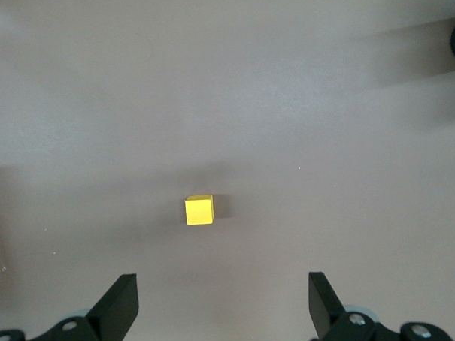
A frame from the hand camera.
Q: I'm aiming for the small yellow block: left or right from here?
A: Left
Q: what depth is the small yellow block at
A: Roughly 56.0 cm
